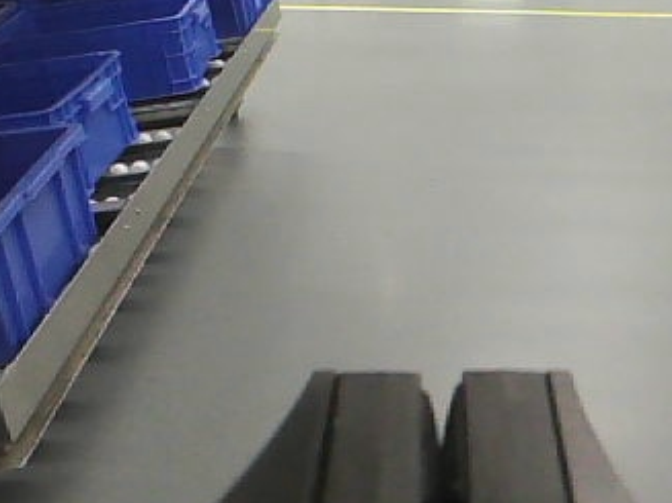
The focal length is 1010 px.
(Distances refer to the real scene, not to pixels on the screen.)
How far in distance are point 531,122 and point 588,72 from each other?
530 millimetres

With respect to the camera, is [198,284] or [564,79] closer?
[198,284]

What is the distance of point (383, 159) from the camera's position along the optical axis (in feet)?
8.74

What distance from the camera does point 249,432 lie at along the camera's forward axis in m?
1.66

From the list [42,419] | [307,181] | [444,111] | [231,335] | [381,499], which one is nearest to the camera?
[381,499]

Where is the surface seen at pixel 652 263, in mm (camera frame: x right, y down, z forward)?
(670, 28, 2107)

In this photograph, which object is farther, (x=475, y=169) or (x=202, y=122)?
(x=475, y=169)

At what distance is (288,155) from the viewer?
271.4cm

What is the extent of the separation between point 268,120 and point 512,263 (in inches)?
43.33

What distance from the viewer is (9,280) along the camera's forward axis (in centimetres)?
123.0

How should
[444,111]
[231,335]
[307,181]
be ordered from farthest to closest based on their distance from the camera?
1. [444,111]
2. [307,181]
3. [231,335]

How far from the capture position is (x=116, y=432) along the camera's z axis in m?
1.68

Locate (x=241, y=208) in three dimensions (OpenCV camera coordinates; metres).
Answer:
(-0.222, -0.104, 2.423)

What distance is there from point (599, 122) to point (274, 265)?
121.6 cm

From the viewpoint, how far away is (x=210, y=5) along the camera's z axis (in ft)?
8.02

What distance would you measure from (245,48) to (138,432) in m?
1.02

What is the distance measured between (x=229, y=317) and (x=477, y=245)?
1.891ft

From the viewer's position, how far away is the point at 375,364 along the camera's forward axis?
1.80 metres

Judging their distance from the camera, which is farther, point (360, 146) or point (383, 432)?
point (360, 146)

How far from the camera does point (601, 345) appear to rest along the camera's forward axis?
72.21 inches

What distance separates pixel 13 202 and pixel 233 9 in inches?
52.66

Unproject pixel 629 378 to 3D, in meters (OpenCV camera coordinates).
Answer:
(0.509, 0.221, 1.745)

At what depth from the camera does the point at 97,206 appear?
5.151 feet
